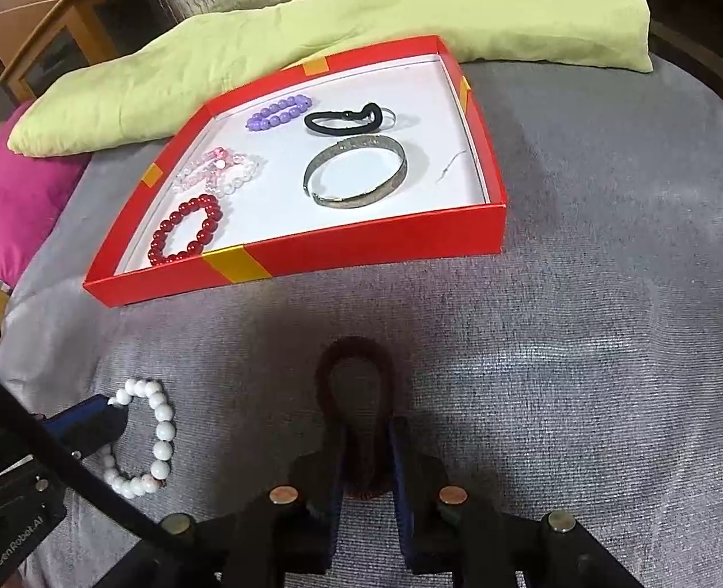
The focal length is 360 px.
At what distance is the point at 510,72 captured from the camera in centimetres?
26.8

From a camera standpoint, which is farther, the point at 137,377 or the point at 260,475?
the point at 137,377

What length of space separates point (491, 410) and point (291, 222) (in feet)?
0.467

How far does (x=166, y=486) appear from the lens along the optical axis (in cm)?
12.8

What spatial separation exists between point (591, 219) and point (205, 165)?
11.58 inches

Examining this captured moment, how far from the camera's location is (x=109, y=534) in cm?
12.0

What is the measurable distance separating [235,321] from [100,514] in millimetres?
140

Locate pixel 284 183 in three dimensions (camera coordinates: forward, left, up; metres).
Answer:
(0.218, 0.049, 0.072)

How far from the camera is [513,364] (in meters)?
0.122

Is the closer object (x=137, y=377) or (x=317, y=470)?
(x=317, y=470)

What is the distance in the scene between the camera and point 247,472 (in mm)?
124

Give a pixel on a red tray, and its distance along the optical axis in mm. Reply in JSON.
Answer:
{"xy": [359, 241], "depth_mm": 150}

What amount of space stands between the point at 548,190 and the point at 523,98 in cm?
12.4

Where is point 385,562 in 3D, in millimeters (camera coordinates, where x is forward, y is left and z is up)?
(94, -8, -90)

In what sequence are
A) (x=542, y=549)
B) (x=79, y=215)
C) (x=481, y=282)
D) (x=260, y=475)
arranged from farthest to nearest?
(x=79, y=215)
(x=481, y=282)
(x=260, y=475)
(x=542, y=549)

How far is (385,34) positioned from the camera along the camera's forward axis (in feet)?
0.934

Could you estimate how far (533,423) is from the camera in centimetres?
10.7

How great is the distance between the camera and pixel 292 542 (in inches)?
2.41

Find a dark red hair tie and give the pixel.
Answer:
(356, 360)
